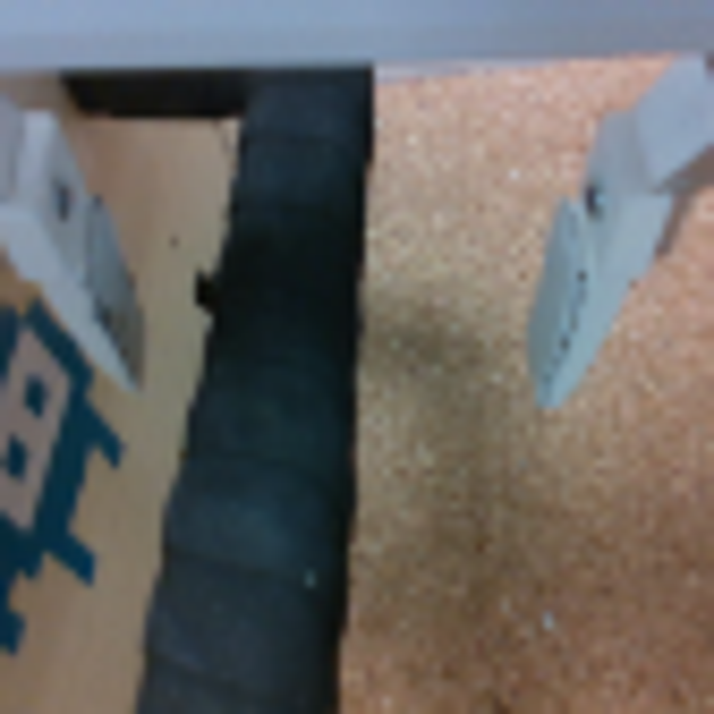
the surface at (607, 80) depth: 40.7 centimetres
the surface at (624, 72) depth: 40.8 centimetres
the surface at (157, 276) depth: 26.4 centimetres
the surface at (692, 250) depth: 34.6 centimetres
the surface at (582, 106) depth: 40.1 centimetres
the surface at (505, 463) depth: 30.8 centimetres
